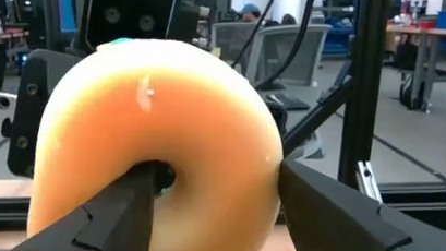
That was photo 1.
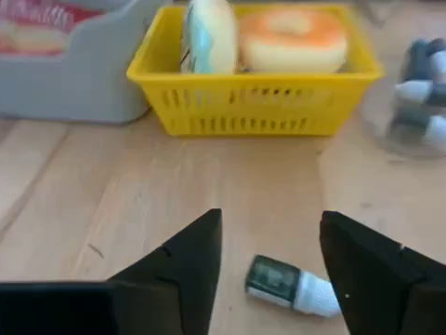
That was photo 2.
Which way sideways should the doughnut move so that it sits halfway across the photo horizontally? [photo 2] left
